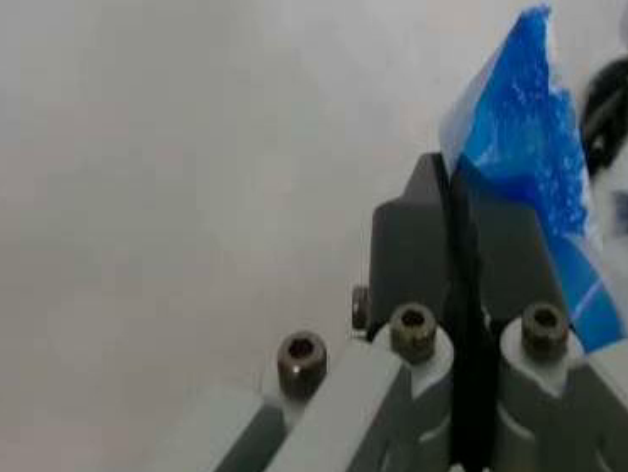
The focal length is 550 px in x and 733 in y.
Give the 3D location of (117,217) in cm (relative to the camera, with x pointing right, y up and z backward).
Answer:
(-14.0, 1.1, -42.4)

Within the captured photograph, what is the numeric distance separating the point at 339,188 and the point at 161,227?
0.134 m

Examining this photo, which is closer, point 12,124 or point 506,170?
point 506,170

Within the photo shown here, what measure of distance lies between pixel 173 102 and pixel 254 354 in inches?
7.97

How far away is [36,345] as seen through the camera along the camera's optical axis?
0.490 m

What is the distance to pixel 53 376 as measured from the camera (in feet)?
1.676

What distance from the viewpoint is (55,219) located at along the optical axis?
0.422 m

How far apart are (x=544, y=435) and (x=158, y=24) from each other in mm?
317

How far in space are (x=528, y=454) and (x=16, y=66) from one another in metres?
0.362

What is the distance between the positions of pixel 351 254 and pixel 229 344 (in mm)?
128

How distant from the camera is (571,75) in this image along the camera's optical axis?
0.374 m

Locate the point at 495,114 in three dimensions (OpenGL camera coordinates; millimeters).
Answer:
(44, 22, -128)

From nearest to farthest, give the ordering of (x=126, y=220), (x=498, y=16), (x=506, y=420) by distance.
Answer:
1. (x=506, y=420)
2. (x=498, y=16)
3. (x=126, y=220)

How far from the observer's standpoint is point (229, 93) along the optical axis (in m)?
0.374

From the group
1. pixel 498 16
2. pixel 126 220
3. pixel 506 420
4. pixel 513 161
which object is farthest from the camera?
pixel 126 220

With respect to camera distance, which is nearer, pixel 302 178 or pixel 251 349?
pixel 302 178

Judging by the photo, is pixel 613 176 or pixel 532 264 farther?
pixel 613 176

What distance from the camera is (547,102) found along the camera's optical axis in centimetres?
12.5

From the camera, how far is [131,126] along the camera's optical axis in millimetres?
385

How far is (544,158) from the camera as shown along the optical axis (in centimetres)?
12.5

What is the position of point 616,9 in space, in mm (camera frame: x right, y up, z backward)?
(210, 118, -348)

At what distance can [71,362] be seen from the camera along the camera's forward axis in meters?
0.503

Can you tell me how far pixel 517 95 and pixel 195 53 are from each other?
0.884 ft
